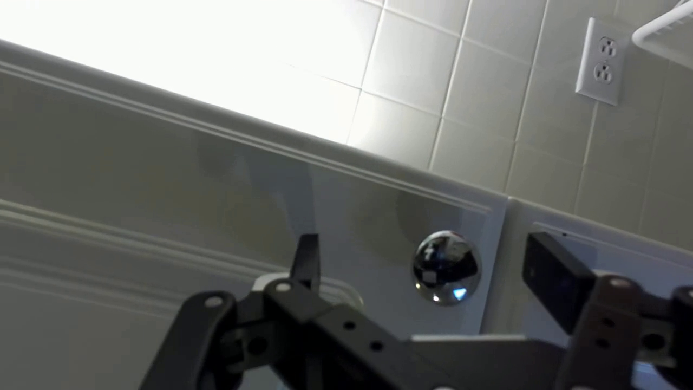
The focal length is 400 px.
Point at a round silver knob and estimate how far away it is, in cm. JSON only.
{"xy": [446, 268], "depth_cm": 16.7}
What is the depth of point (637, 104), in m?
0.57
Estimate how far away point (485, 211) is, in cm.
18.7
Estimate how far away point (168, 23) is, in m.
0.45
